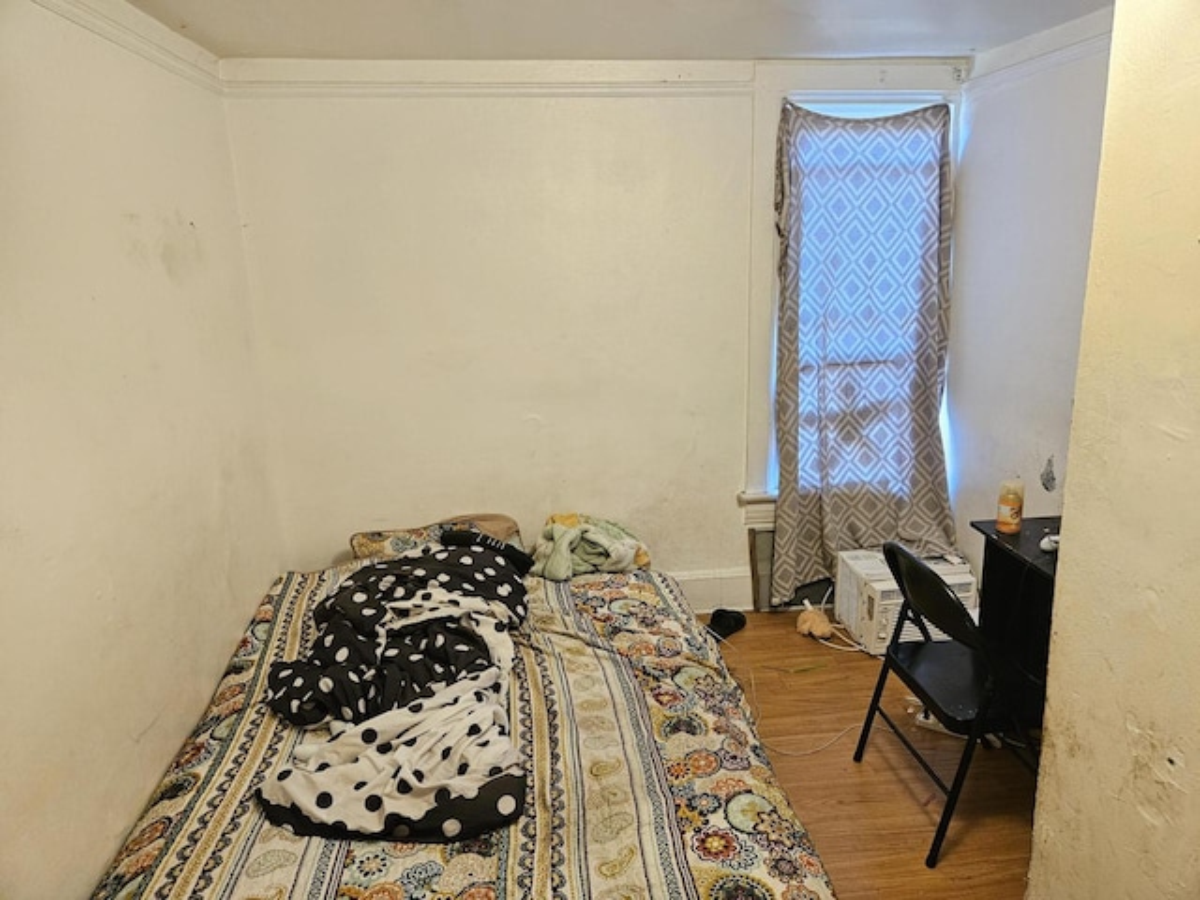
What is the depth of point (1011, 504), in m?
2.150
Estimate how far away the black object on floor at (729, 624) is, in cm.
321.1
